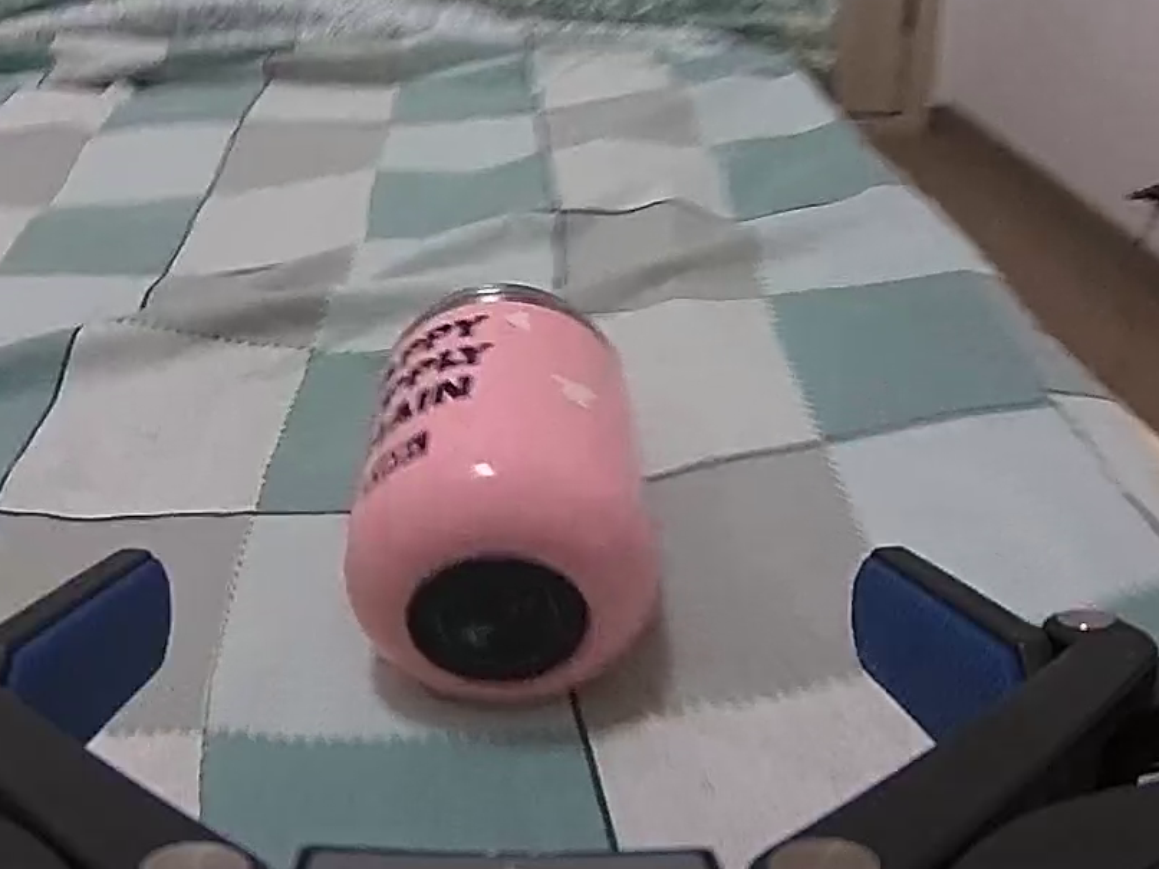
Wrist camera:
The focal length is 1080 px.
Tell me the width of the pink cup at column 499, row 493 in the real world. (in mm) 75 mm
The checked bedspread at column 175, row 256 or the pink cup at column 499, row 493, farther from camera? the checked bedspread
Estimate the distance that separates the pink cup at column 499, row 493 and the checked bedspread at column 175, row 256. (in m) 0.322 m
